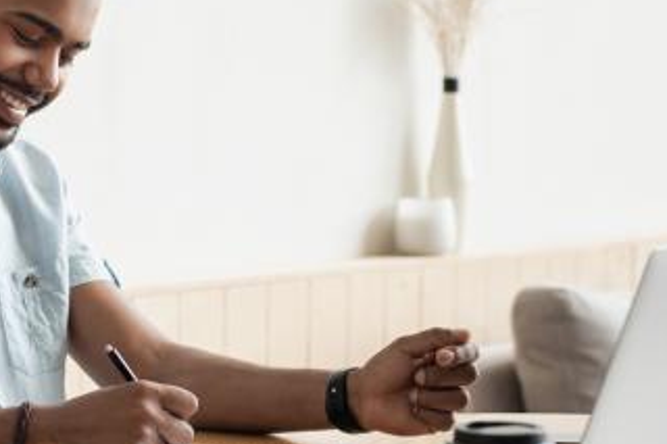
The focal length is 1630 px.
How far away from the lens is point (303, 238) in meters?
3.11

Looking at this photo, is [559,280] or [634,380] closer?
[634,380]

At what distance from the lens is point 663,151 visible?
4226 millimetres

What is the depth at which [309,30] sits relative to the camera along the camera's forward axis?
310 centimetres

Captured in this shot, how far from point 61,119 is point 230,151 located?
411 mm

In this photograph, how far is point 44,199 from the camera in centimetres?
200

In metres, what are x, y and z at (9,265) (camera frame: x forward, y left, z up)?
(1.92, 0.39, -0.05)

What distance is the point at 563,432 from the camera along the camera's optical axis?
1.80 meters

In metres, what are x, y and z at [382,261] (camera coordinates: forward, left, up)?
(3.17, -0.09, -0.08)

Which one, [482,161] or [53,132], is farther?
[482,161]

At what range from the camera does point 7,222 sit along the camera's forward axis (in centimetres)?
195

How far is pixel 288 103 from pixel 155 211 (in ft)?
1.31

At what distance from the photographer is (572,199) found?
12.7 feet

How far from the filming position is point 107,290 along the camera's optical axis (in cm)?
204

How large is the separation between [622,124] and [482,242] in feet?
2.27

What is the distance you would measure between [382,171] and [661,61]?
1190 millimetres

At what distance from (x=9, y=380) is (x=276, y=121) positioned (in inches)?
48.9

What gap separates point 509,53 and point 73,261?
179 centimetres

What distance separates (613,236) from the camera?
3959 mm

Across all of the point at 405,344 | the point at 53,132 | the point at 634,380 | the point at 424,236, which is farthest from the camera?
the point at 424,236

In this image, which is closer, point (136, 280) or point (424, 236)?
point (136, 280)

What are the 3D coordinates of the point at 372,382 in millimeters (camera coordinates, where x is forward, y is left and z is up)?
(1742, -41, -171)

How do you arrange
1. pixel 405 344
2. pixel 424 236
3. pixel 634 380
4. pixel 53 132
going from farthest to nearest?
pixel 424 236, pixel 53 132, pixel 405 344, pixel 634 380
